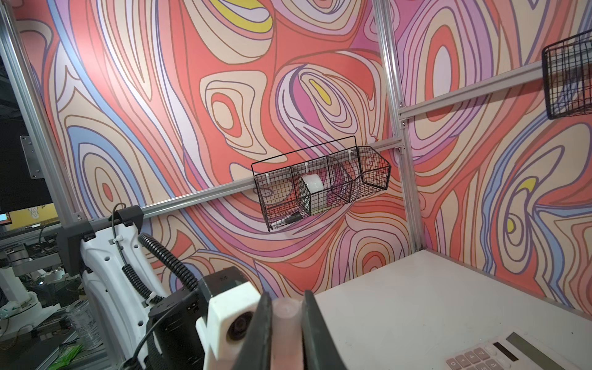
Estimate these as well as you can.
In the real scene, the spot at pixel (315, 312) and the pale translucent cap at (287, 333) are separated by 1.1 cm, point to point.
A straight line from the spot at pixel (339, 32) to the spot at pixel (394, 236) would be 70.1 cm long.
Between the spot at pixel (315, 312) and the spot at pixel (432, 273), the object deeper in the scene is the spot at pixel (432, 273).
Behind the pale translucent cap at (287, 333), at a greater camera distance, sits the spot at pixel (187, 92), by 52.9 cm.
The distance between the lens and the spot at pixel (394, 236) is 77.5 cm.
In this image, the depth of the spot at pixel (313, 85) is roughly 67.8 cm.
